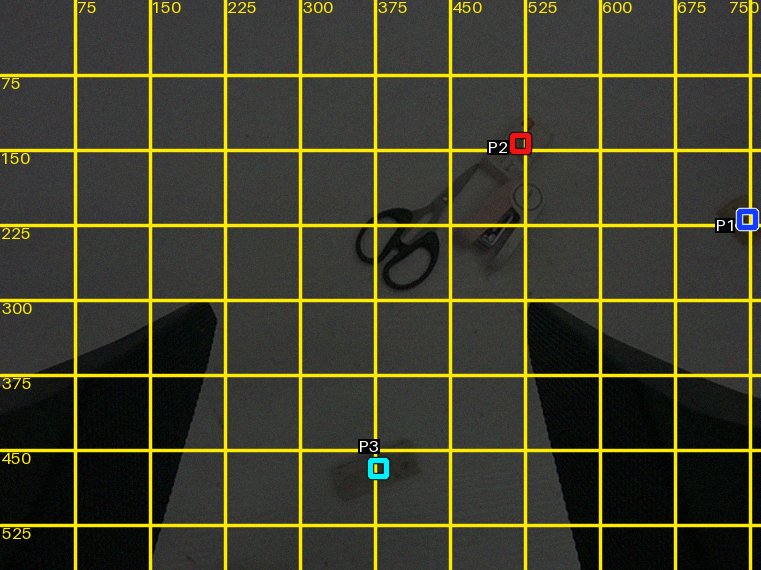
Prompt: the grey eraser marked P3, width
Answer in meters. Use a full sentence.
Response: The true width of the grey eraser marked P3 is 0.025 metres.

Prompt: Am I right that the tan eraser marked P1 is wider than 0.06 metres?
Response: no

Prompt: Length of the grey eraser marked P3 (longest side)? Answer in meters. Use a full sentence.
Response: Measured end to end, the grey eraser marked P3 is approximately 0.057 metres.

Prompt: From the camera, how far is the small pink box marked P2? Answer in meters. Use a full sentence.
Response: The small pink box marked P2 appears at a camera distance of 0.394 metres.

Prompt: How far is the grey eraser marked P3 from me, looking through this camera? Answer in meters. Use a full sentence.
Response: From where the picture was taken, the grey eraser marked P3 is about 0.336 metres away.

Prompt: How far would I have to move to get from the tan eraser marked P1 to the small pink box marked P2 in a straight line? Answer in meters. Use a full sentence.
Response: Measured point to point, the tan eraser marked P1 and the small pink box marked P2 are 0.182 metres apart.

